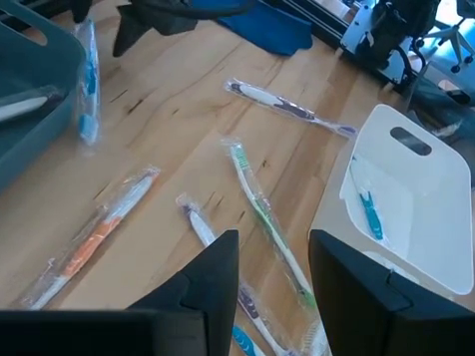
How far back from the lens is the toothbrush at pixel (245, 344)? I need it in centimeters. 26.1
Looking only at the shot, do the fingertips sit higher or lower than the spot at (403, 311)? higher
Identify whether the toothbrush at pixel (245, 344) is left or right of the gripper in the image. left
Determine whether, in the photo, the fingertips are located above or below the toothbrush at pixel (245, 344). above
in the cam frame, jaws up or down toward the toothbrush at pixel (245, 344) down
